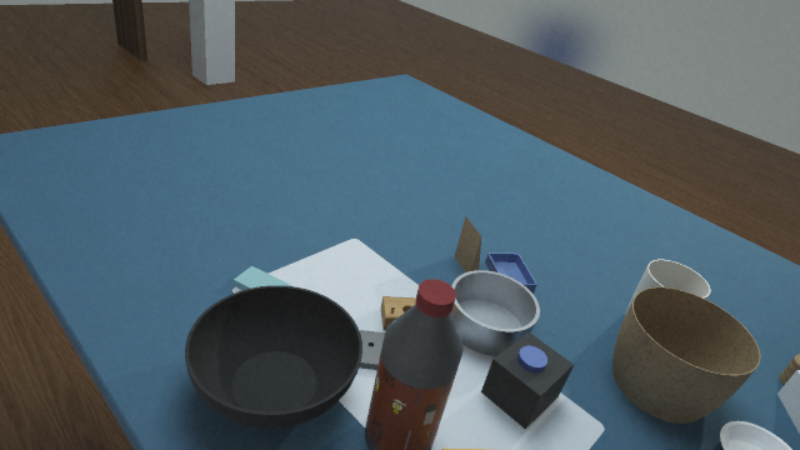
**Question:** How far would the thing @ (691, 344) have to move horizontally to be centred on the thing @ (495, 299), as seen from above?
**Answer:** 20.8 cm.

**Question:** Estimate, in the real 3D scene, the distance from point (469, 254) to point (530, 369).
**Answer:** 22.5 cm.

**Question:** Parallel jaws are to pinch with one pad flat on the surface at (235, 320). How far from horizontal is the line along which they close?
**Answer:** 29°.

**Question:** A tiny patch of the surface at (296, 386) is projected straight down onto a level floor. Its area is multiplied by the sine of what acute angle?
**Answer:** 90°.

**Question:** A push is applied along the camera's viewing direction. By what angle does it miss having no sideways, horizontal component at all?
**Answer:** 57°.

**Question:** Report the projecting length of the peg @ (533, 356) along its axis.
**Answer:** 0.8 cm.

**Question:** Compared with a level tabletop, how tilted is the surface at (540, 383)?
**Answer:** 0°.

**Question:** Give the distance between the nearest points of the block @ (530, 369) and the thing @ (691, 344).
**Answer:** 7.1 cm.

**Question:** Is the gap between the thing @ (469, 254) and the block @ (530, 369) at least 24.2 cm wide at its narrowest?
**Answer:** No.

